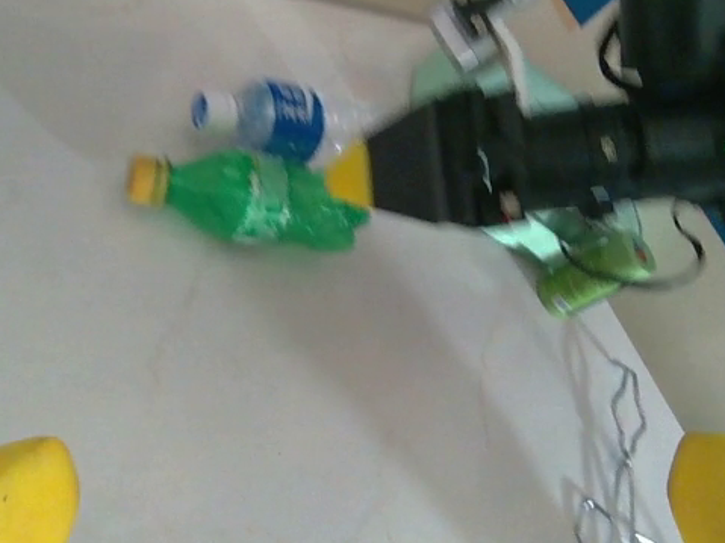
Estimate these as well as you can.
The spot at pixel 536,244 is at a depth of 60 centimeters.
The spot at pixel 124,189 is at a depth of 38 centimeters.
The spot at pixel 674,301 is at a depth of 72 centimeters.
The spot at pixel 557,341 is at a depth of 61 centimeters.
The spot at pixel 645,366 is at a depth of 69 centimeters.
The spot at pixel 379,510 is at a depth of 39 centimeters.
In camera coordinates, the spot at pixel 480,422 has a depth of 48 centimeters.
